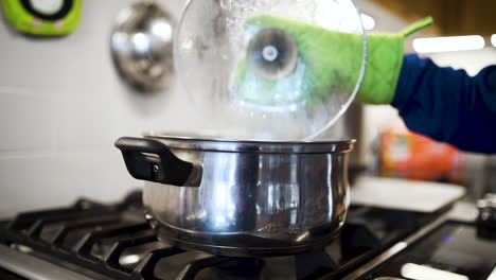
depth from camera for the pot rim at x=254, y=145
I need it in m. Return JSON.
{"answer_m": 0.692}
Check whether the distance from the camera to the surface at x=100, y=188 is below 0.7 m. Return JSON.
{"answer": false}
